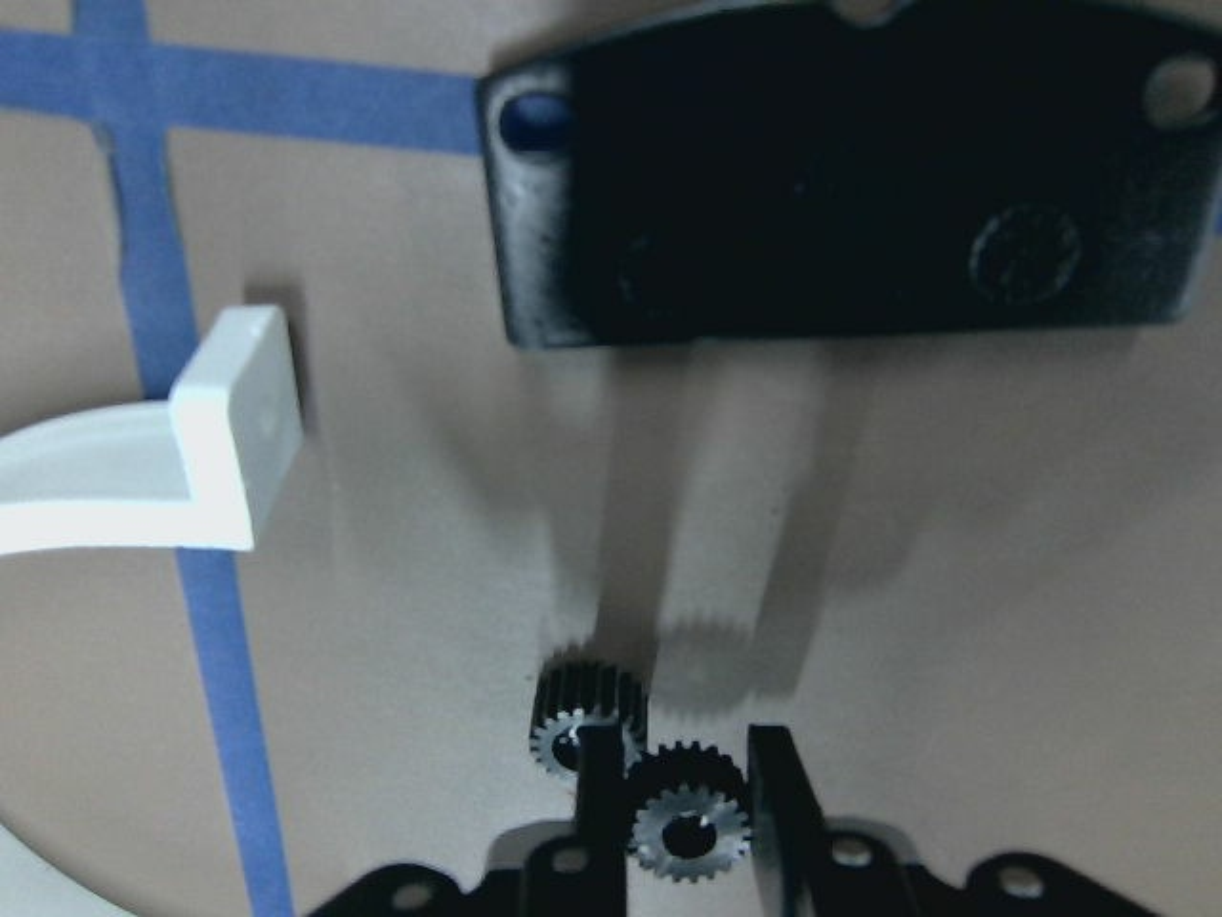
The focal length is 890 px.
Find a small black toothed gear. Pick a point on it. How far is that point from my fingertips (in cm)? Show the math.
Where the fingertips would meet: pixel (684, 779), depth ≈ 16.0 cm
Small black toothed gear: pixel (579, 696), depth ≈ 15.6 cm
Ahead = object depth − fingertip depth = 15.6 − 16.0 = -0.4 cm
Right of the fingertips ≈ -1.9 cm
Down from the fingertips ≈ -1.6 cm
Straight-line distance = √(ahead² + right² + down²) = √((-0.4)² + (-1.9)² + (-1.6)²) = 2.5 cm
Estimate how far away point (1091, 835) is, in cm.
18.7
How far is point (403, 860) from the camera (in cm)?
19.5
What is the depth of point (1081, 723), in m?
0.17
